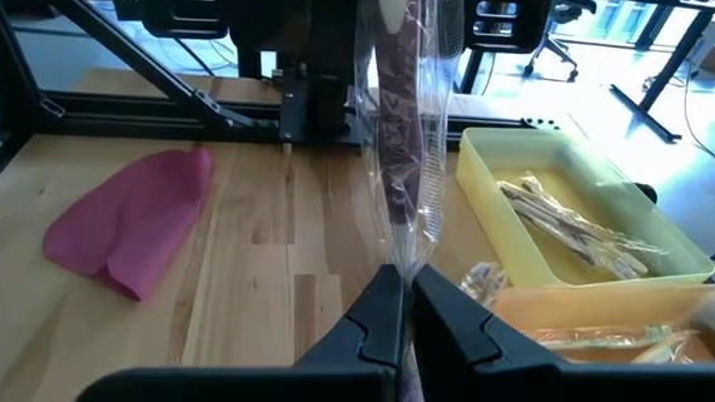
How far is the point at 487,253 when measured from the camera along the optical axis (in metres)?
0.447

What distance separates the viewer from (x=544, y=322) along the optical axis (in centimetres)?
35.8

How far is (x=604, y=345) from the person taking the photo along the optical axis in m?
0.362

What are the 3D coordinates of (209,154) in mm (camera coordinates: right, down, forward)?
(-174, -55, 486)

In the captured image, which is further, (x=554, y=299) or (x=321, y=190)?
(x=321, y=190)

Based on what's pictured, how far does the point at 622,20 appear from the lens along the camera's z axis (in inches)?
140.22

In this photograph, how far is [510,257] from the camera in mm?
414

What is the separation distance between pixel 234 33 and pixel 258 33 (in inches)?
0.42

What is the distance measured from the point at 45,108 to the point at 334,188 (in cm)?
35.7

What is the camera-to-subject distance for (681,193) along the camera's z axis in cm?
212.0

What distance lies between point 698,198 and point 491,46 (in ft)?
8.495

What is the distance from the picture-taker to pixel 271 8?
16.0cm

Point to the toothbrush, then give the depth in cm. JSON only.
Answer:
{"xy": [400, 134], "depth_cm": 10.3}

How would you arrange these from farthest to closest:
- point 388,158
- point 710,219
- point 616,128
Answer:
1. point 616,128
2. point 710,219
3. point 388,158

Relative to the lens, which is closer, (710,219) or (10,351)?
(10,351)

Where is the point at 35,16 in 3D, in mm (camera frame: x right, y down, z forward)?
(-2076, -1186, 2688)

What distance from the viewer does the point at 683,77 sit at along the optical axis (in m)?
3.401

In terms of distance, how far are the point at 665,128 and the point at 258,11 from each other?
3.281 metres
